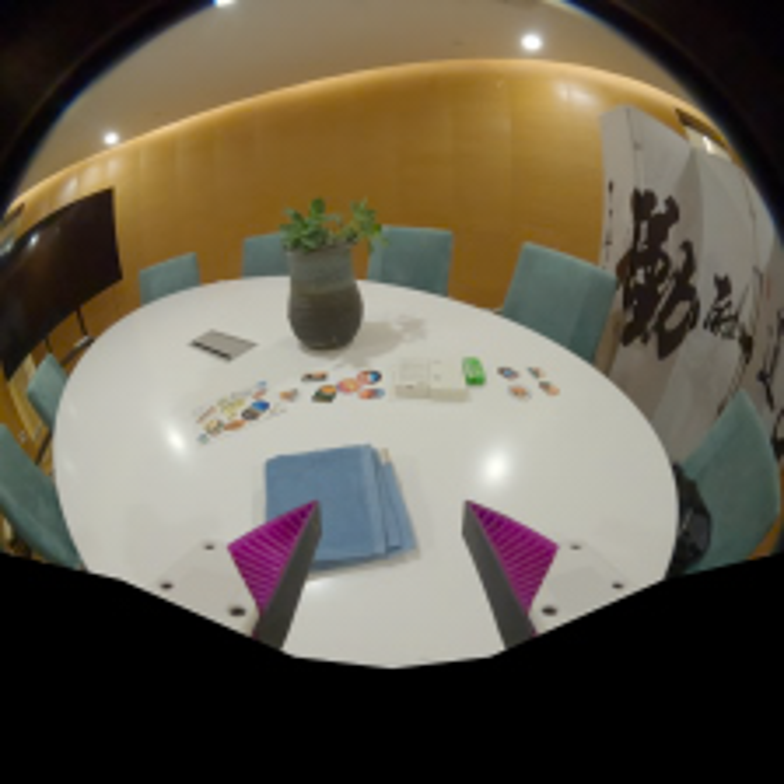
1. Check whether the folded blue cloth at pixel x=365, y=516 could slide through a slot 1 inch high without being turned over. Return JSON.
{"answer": false}
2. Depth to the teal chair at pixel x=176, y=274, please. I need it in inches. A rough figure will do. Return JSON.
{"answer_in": 64}
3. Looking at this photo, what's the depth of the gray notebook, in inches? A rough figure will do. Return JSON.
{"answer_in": 35}
